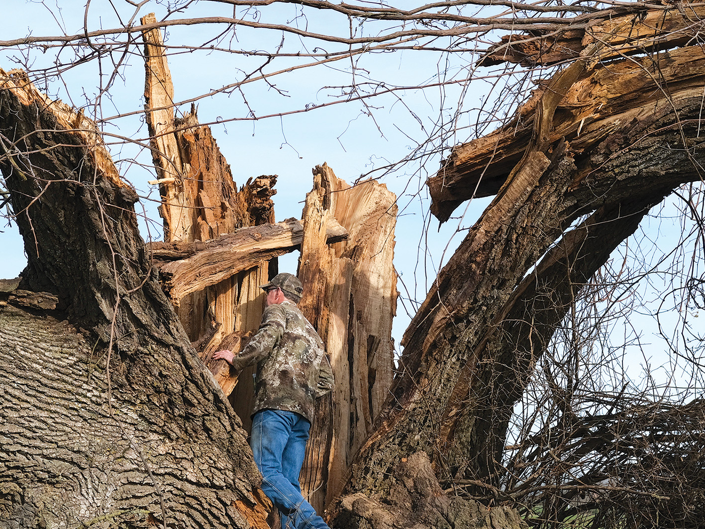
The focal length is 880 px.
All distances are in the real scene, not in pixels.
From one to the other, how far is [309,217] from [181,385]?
2.89 m

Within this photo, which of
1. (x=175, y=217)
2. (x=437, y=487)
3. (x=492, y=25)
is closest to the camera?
(x=492, y=25)

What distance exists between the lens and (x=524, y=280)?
711cm

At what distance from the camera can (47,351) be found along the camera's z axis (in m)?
5.74

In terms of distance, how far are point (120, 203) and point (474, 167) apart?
9.94ft

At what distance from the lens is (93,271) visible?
5894mm

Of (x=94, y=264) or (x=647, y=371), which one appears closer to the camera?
(x=94, y=264)

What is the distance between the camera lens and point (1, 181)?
548 centimetres

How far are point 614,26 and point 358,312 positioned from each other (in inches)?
136

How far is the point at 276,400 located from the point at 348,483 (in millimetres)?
891

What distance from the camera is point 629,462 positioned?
23.4 ft

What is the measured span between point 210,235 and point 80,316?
263 centimetres

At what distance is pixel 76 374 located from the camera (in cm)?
580

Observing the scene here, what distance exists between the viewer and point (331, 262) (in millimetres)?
8608

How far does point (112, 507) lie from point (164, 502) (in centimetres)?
40

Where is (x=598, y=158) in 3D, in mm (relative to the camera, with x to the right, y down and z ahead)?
(1822, -783, 6682)

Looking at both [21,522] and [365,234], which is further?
[365,234]

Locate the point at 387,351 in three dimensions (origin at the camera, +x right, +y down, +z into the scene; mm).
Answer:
(328, 832, 8412)

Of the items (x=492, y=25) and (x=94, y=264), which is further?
(x=94, y=264)

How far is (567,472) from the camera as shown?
23.5 ft

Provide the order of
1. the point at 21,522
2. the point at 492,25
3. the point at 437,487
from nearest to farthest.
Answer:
the point at 492,25, the point at 21,522, the point at 437,487

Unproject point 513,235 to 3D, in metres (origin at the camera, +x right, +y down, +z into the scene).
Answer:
(1.23, -0.22, 6.85)

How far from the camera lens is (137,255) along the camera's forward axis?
5.96 meters
